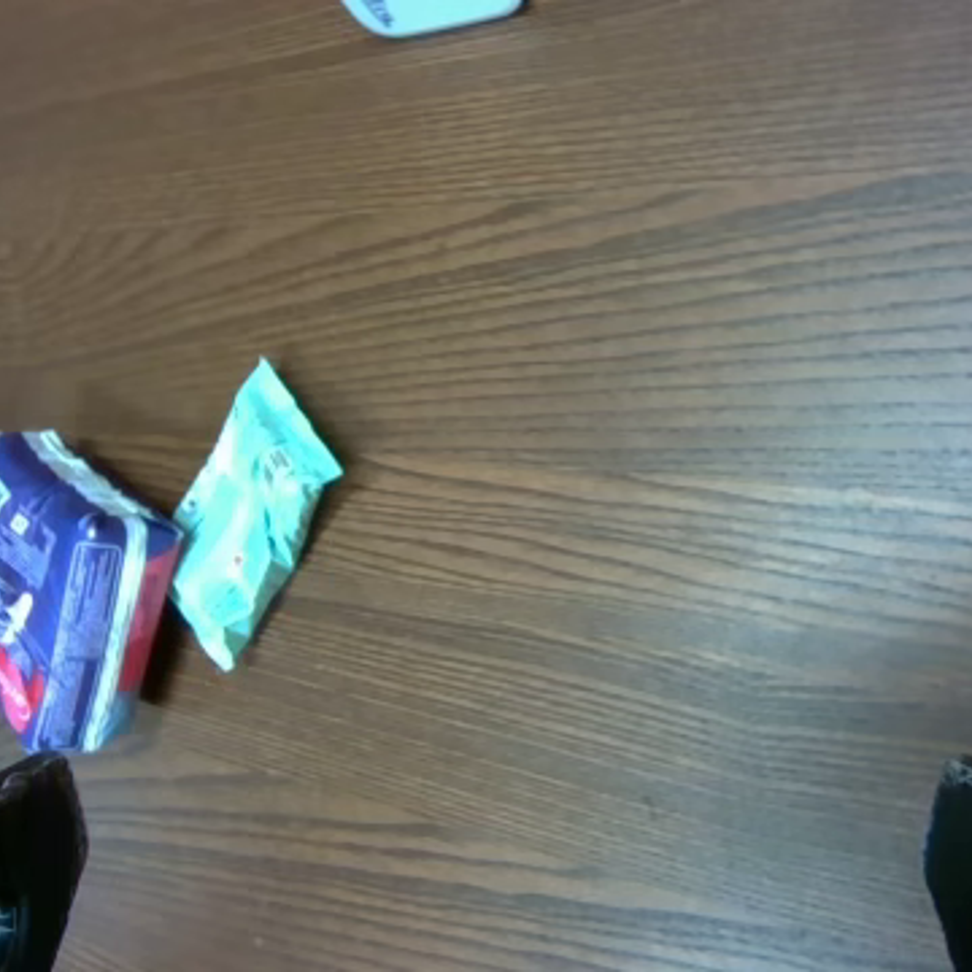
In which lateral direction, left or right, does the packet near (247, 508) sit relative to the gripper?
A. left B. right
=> A.
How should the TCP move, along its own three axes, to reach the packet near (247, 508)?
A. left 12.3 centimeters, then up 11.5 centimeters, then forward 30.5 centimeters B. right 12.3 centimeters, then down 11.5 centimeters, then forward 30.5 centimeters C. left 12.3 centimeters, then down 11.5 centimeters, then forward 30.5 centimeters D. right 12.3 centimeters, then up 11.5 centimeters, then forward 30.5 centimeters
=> C.
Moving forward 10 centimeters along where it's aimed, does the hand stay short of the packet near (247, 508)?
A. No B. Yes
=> B.
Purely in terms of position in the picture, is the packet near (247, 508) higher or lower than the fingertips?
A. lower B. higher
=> B.
